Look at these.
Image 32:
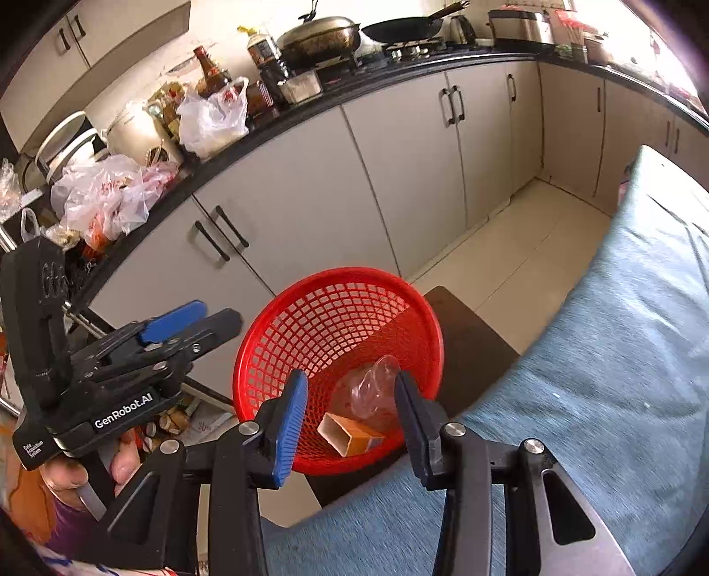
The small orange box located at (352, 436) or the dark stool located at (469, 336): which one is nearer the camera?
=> small orange box
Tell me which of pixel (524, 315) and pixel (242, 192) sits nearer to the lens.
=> pixel (242, 192)
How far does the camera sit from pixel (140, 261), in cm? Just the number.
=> 47.6
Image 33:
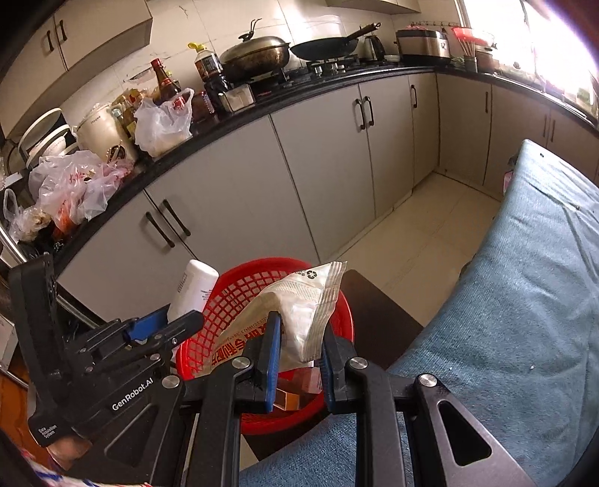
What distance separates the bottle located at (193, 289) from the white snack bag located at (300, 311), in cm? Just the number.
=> 10.8
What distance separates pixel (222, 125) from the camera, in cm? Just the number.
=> 49.3
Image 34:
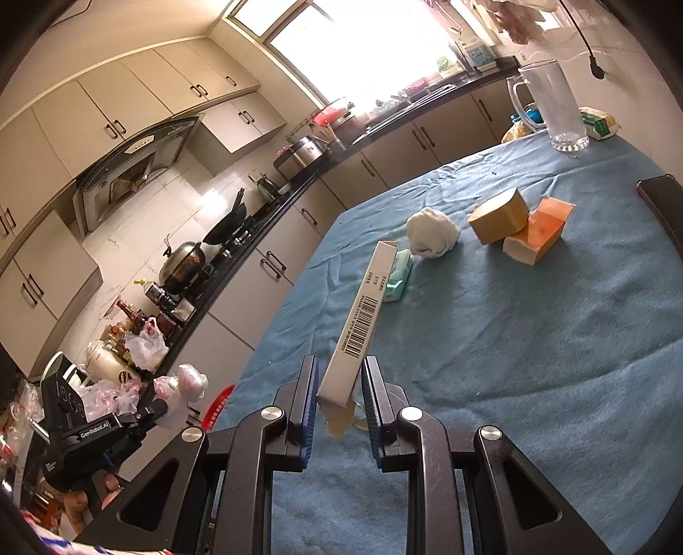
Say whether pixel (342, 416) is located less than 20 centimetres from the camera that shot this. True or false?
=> true
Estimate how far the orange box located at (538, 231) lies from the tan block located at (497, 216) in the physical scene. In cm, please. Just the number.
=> 4.6
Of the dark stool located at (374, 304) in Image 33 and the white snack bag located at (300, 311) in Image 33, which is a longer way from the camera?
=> dark stool
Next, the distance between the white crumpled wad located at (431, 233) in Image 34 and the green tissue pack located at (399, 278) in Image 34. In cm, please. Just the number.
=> 6.7
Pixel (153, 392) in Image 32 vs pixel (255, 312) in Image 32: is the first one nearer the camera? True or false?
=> true
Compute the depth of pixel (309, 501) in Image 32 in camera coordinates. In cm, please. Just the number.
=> 71.1
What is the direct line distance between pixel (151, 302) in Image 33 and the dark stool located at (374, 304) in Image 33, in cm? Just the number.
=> 65.4
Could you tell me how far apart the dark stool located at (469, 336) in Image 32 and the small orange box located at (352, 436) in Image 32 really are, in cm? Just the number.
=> 24.3
